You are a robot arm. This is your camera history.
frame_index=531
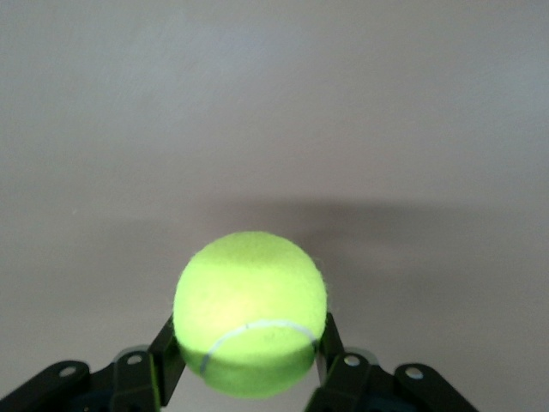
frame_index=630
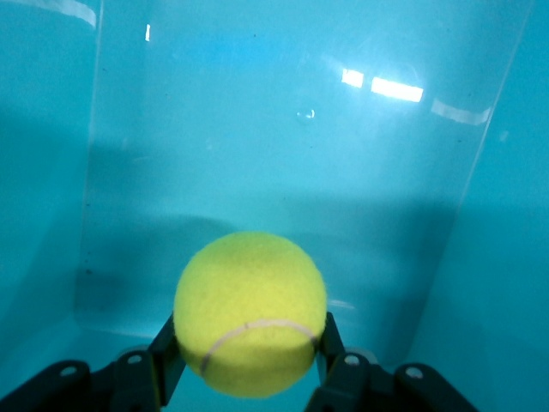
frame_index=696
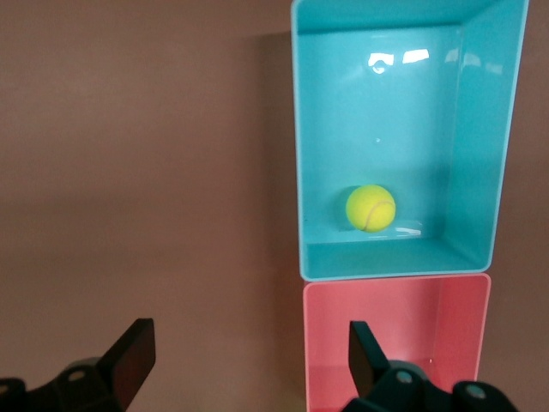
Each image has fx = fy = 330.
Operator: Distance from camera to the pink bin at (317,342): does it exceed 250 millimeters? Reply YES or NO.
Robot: YES
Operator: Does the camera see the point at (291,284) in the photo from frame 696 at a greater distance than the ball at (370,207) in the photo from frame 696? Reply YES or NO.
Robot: YES
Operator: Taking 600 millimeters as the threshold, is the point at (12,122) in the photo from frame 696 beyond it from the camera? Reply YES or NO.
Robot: NO
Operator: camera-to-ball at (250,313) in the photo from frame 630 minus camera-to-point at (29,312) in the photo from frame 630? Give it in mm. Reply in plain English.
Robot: Looks like -32 millimeters.
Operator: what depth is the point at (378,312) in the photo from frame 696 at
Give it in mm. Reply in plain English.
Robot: I'd say 538 millimeters.
